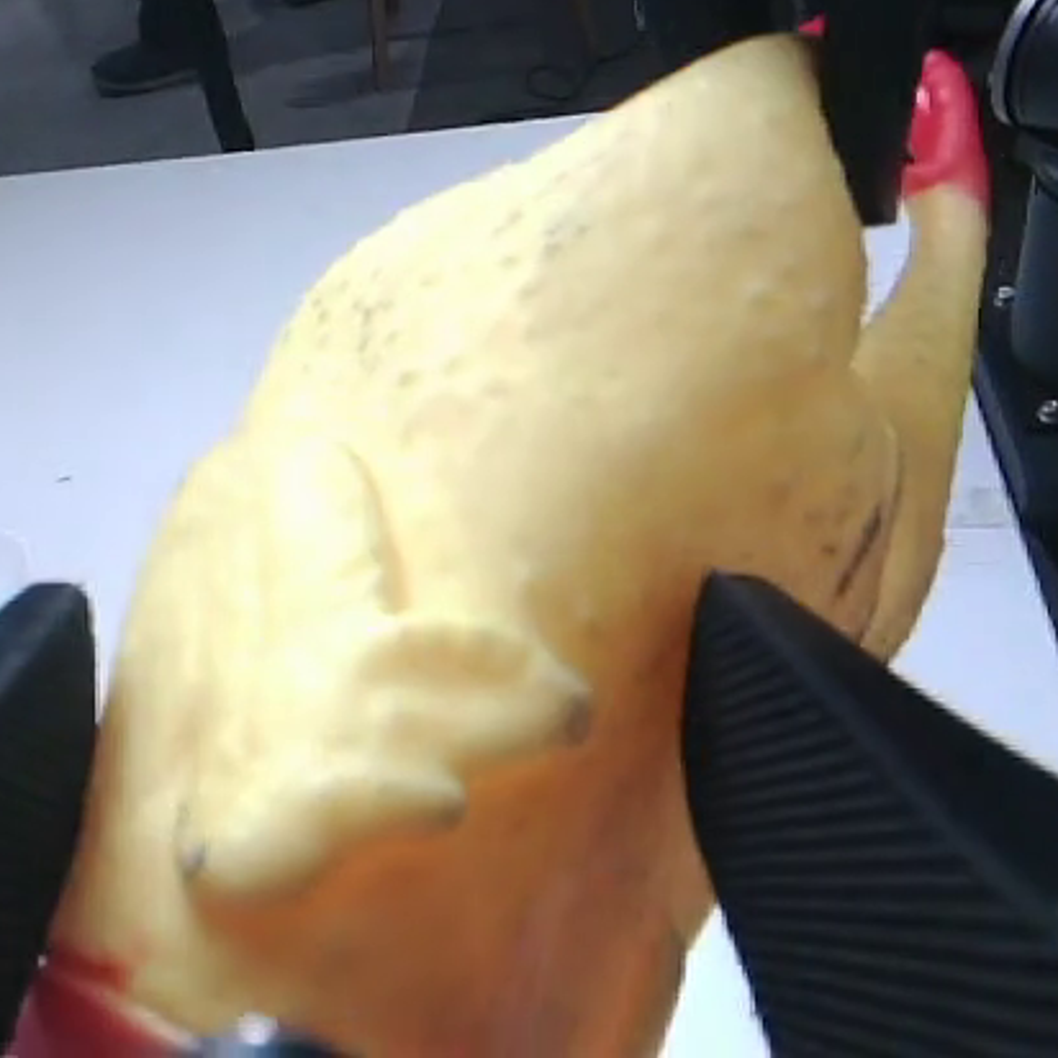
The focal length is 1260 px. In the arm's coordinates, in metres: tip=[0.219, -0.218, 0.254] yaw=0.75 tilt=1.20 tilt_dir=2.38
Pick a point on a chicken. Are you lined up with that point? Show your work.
Chicken: at (391, 820)
Where the gripper would land if it went straight down: (400, 723)
Offset right in the image ≈ 0.001 m
Offset up in the image ≈ -0.016 m
Image right, in the arm's axes = (cos(yaw), sin(yaw)) = (cos(0.75), sin(0.75)) = (0.732, 0.682)
Image up, in the arm's axes = (-sin(yaw), cos(yaw)) = (-0.682, 0.732)
Move = offset right × image right + offset up × image up = 0.001 × (0.732, 0.682) + (-0.016) × (-0.682, 0.732) = (0.012, -0.011) m
New position = tip + move = (0.219, -0.218) + (0.012, -0.011) = (0.231, -0.229) m
Distance to move = √(0.012² + (-0.011)²) = 0.016 m
Lined up (within 0.02 m)? 0.016 < 0.02, so yes
